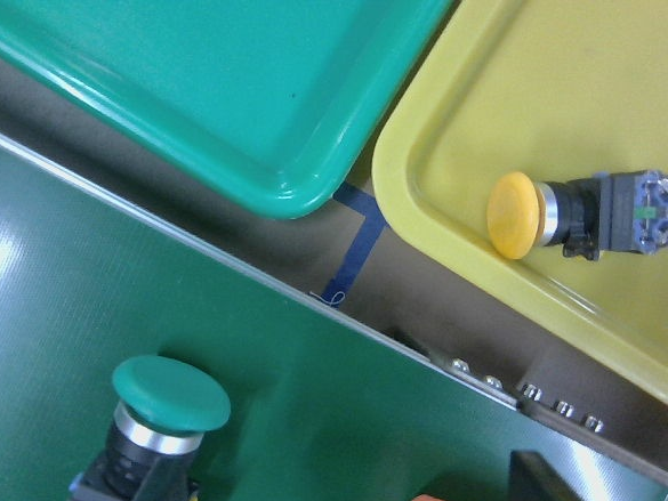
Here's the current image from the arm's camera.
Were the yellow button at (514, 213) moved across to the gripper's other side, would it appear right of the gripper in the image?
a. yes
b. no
b. no
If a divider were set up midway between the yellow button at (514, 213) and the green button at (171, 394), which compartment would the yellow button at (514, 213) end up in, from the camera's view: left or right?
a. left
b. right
b. right
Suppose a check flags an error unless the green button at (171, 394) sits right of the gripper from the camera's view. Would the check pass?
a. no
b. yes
a. no
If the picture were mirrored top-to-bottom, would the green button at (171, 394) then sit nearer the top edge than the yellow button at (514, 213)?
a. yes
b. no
a. yes
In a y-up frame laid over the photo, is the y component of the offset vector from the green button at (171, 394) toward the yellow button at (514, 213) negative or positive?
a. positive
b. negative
a. positive
